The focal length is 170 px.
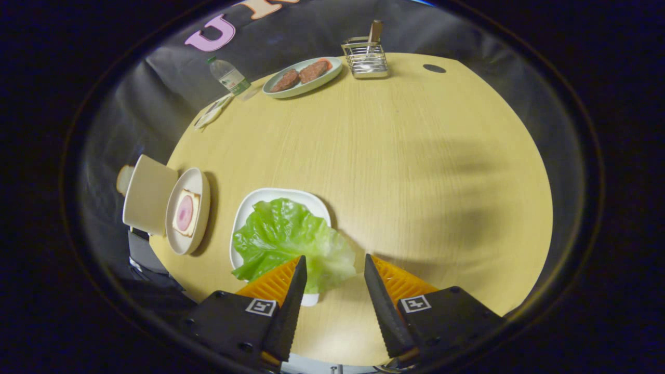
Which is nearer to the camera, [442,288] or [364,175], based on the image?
[442,288]

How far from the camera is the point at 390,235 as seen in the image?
17.1cm

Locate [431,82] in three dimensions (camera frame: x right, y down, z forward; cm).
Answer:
(20.0, -27.0, 24.0)

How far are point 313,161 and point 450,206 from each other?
7.51 inches

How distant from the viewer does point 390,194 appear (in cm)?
19.0

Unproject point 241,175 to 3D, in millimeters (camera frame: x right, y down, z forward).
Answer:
(-168, -37, 264)

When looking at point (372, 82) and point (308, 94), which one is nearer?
point (372, 82)

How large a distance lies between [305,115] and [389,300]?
0.322 m

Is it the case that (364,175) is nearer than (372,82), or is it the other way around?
(364,175)

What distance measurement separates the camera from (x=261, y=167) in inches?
10.14

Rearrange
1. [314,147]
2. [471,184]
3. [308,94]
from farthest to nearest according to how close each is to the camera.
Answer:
[308,94], [314,147], [471,184]

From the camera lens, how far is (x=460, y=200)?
0.536 ft

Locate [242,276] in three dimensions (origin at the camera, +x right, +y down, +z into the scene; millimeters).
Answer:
(-105, 105, 146)

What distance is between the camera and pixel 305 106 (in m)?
0.291

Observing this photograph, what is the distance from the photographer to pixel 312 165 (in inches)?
9.11

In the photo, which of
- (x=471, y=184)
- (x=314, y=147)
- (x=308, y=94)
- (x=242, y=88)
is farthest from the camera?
(x=242, y=88)

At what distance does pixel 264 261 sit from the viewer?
0.162 m

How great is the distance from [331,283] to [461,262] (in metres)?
0.144

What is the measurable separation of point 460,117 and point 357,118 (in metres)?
0.179

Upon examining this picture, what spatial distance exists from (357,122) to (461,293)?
0.266m

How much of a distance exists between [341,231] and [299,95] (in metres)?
0.335

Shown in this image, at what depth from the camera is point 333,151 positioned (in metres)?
0.232

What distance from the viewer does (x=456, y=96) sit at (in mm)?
215
